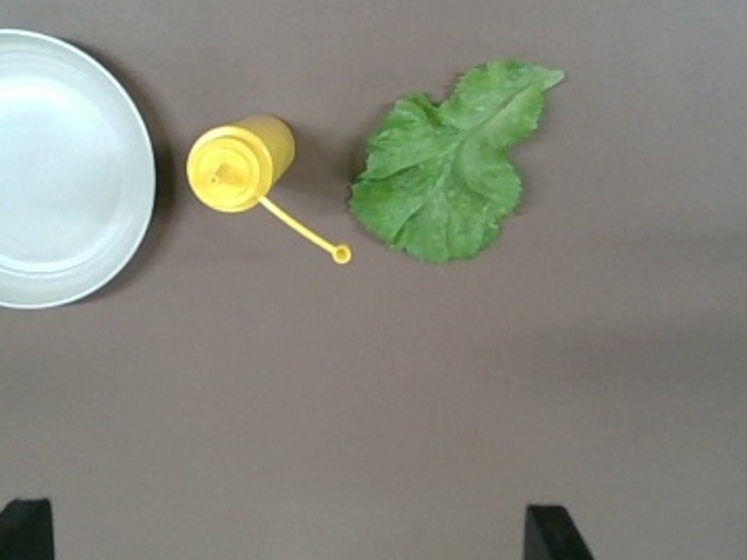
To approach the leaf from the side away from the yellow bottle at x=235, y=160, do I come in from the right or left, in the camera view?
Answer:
right
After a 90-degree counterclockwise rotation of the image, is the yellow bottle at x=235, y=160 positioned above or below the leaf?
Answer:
below
